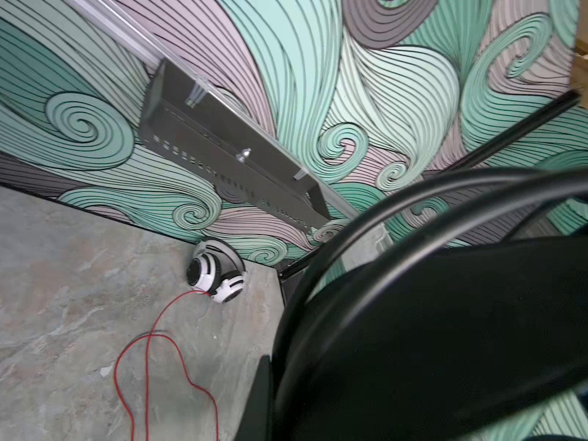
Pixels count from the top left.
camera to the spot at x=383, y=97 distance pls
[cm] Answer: 54.4 centimetres.
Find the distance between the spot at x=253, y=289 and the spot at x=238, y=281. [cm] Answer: 17.7 centimetres.
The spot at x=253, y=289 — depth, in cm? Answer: 82.7 centimetres.
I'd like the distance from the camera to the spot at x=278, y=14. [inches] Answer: 15.2 inches.
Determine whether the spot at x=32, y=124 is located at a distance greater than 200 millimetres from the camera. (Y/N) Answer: Y.
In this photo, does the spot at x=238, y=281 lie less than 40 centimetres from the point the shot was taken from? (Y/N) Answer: N.
